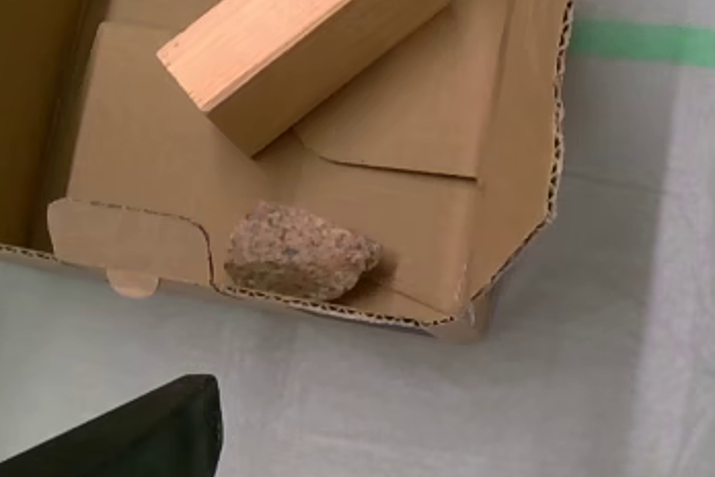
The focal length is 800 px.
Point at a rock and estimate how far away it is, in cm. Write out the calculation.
Position in the image: (284, 251)
Opposite edges: (231, 240), (370, 268)
Size in the image = sqrt((370 - 231)^2 + (268 - 240)^2) = 142 px
Physical size ≈ 6.5 cm
Distance from the camera = focal length * physical size / size in the image = 800 * 6.5 / 142 = 36.6 cm
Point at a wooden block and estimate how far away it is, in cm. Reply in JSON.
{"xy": [303, 27], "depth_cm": 33.1}
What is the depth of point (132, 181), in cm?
39.4
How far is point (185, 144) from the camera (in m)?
0.395
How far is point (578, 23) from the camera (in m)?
0.389
